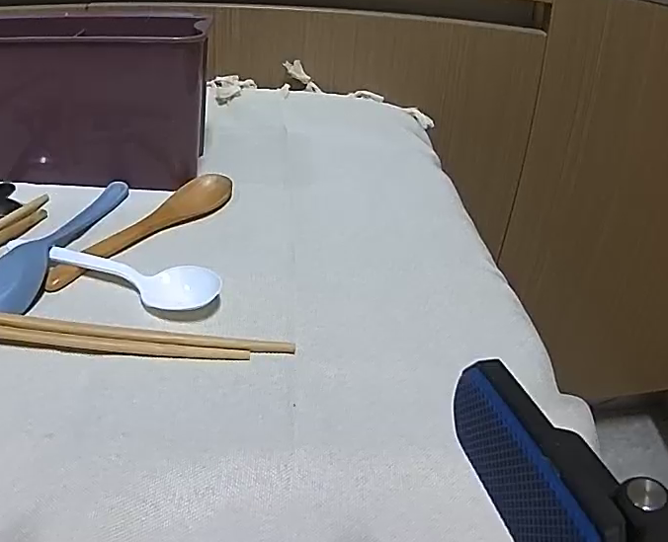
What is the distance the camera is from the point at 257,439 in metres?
0.238

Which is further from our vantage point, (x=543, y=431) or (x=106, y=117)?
(x=106, y=117)

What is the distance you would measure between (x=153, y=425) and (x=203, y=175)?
20.0cm

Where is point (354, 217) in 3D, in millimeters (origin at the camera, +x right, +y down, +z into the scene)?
(13, -34, 393)

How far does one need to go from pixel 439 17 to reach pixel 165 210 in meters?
0.329

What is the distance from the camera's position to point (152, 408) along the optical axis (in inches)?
9.49

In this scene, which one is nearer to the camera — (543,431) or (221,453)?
(543,431)

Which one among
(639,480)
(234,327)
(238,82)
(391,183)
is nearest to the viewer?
(639,480)

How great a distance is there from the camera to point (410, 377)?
0.913 ft

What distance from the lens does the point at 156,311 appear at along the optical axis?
0.294 metres

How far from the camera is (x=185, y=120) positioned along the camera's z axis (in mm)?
371

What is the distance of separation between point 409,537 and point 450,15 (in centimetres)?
46.6

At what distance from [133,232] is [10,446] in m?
0.159

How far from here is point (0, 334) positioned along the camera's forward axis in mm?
251

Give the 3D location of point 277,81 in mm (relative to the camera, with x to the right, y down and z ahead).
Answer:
(-49, -173, 539)

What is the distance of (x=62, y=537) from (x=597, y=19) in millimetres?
605

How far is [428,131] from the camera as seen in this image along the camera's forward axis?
0.584 meters

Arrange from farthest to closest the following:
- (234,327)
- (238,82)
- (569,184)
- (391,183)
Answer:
(569,184)
(238,82)
(391,183)
(234,327)

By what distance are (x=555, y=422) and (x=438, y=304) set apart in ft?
0.311

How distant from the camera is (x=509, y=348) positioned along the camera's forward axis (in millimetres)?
302

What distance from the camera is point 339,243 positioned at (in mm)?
366

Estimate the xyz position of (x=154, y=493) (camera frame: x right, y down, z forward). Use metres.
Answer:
(-0.062, 0.084, 0.208)

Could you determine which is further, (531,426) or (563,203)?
(563,203)
